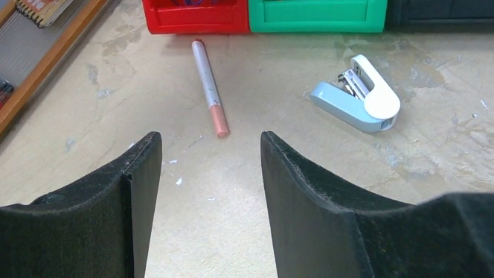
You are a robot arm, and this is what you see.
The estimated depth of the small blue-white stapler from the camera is 257 mm.
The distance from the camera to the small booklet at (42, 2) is 471 mm.
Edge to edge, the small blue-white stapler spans 45 mm.
